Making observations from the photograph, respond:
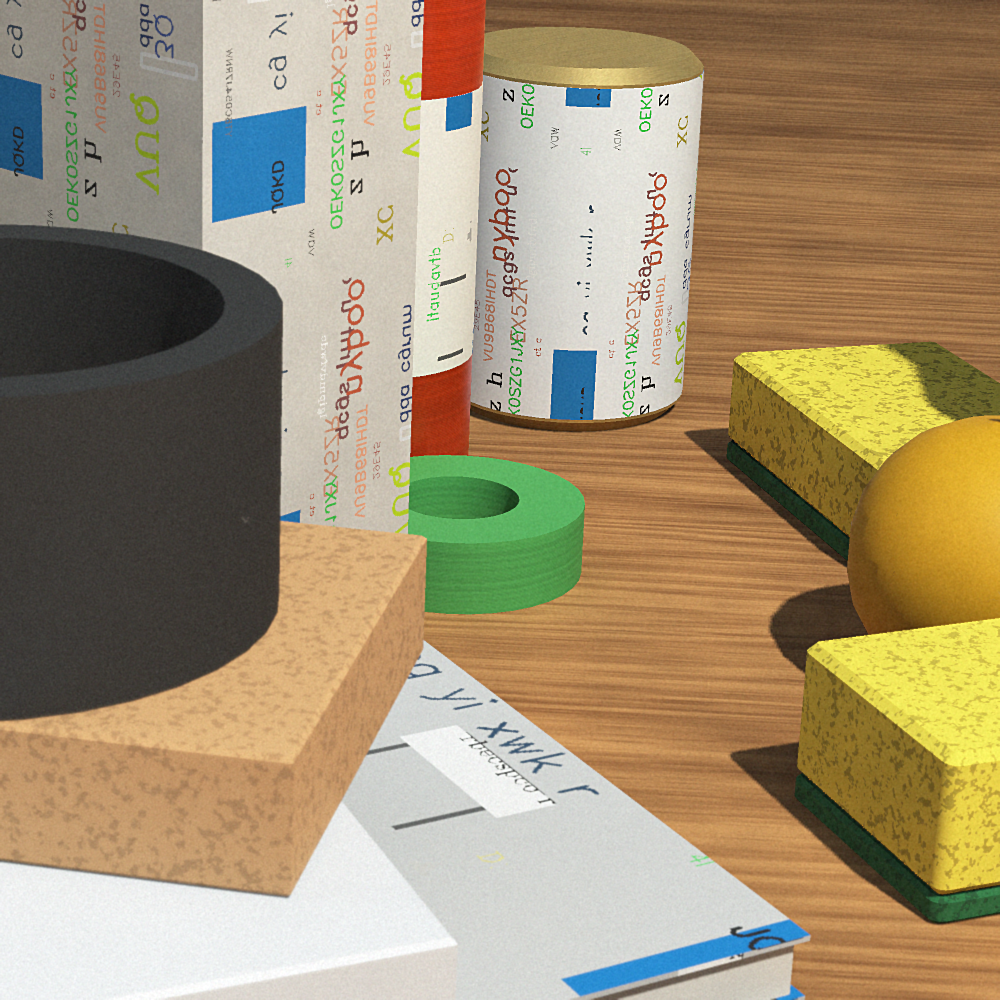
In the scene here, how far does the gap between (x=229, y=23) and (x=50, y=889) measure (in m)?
0.220

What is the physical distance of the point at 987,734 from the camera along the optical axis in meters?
0.524

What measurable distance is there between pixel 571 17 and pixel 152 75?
37.63 inches

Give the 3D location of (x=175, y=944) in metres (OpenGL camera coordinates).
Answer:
(-0.044, -0.061, -0.363)

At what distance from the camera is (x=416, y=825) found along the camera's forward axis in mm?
460

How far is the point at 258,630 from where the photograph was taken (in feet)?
1.333

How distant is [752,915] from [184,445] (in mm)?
128

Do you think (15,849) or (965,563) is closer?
(15,849)

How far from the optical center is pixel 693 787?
58.0 centimetres

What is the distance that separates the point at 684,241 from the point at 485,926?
405 millimetres

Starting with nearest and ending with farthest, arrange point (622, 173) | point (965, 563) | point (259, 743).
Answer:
point (259, 743) → point (965, 563) → point (622, 173)

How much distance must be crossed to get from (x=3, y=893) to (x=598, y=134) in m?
0.436

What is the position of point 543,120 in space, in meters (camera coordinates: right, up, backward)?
(0.013, 0.109, -0.769)

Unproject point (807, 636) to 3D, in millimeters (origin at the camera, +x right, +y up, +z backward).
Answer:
(76, -34, -662)

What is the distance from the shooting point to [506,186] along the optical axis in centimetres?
78.0

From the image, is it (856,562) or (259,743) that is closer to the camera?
(259,743)

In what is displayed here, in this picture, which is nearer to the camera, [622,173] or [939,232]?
[622,173]

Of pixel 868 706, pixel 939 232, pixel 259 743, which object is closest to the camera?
pixel 259 743

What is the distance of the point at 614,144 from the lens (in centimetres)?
77.1

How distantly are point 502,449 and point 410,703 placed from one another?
0.933ft

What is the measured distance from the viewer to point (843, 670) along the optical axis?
1.811ft

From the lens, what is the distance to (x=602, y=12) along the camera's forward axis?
149.5cm

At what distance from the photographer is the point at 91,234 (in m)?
0.442
